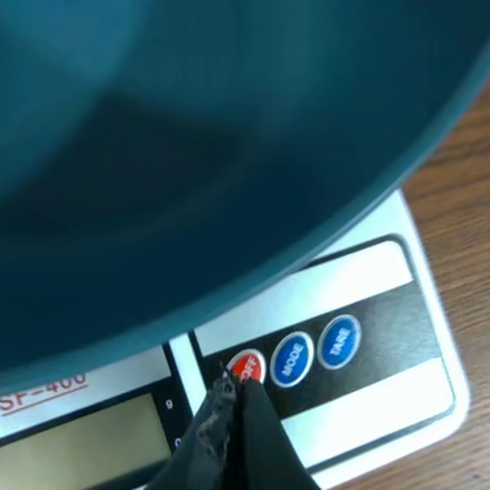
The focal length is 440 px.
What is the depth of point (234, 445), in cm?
6.6
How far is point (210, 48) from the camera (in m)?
0.115
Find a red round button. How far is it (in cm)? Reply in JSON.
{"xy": [247, 365], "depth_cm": 12.2}
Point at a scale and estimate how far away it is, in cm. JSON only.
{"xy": [340, 338], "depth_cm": 12.6}
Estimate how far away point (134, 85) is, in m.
0.117
